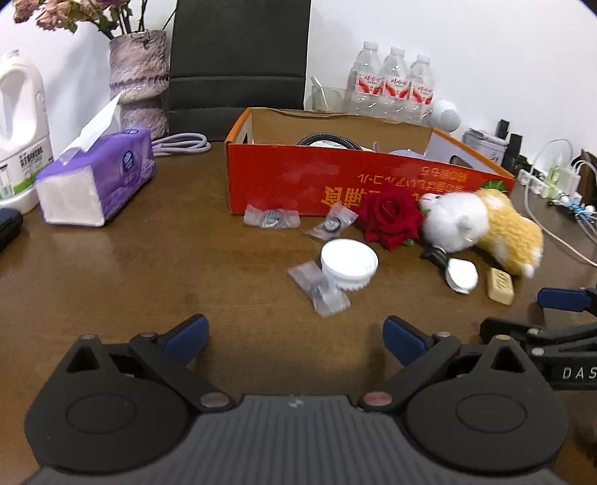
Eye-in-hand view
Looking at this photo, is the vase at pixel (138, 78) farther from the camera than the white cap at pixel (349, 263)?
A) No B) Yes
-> B
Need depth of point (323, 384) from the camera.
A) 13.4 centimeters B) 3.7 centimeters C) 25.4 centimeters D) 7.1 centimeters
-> A
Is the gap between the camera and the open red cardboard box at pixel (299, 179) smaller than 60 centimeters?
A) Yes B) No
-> A
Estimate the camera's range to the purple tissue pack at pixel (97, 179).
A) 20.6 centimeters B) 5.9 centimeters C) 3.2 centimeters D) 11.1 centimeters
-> A
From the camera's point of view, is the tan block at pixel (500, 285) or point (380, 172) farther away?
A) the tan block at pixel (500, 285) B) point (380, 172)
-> B
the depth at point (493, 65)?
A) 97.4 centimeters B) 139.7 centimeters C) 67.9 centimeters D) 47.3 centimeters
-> D
